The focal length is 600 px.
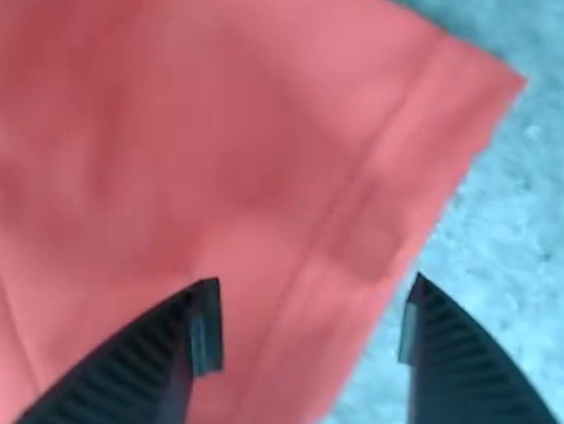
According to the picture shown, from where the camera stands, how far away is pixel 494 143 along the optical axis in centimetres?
12.6

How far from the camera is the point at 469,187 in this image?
13.1 centimetres

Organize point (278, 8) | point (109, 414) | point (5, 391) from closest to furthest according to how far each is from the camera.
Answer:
point (109, 414)
point (278, 8)
point (5, 391)

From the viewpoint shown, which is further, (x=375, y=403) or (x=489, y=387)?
(x=375, y=403)

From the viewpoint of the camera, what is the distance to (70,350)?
0.419ft

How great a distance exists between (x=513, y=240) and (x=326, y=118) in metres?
0.053

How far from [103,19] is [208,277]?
5.8cm

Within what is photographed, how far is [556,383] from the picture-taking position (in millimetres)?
159

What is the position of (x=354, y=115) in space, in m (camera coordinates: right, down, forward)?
(0.014, -0.019, 0.120)

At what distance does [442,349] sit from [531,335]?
58 millimetres

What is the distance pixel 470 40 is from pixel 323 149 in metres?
0.035

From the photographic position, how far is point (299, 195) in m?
0.128

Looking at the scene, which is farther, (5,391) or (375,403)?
(375,403)

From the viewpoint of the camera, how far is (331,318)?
13.7 centimetres

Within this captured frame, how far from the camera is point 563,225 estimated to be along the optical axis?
137 millimetres

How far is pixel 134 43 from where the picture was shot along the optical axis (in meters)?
0.113

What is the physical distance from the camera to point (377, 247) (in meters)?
0.132

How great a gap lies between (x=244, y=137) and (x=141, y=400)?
2.16 inches

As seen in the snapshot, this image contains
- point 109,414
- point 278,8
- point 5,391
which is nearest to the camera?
point 109,414

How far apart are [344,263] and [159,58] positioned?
0.058 metres

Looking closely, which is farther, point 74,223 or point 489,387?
point 74,223

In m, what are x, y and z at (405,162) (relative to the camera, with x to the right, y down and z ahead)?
(0.025, -0.010, 0.123)

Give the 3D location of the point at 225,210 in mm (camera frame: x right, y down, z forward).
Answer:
(-12, 0, 129)
